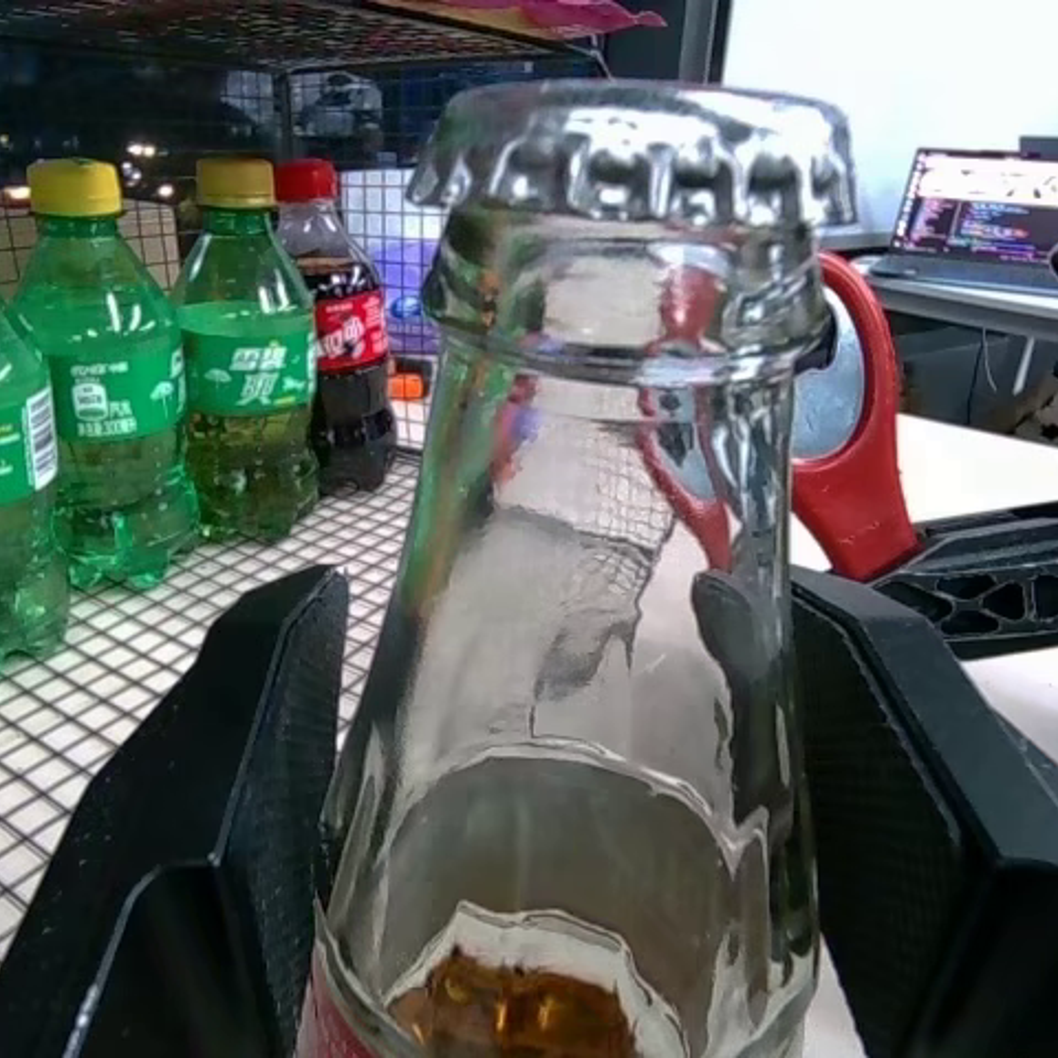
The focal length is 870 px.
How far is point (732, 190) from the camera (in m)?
0.065
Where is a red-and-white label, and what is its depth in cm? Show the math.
Location: (351, 336)
Endpoints: (344, 298), (355, 367)
Size in pixels = sqrt((355 - 344)**2 + (367 - 298)**2) = 70 px
Actual size ~ 3.3 cm
Distance = focal length * actual size / size in pixels = 870 * 3.3 / 70 = 41.0 cm
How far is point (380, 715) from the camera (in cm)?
8.0
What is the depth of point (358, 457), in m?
0.446
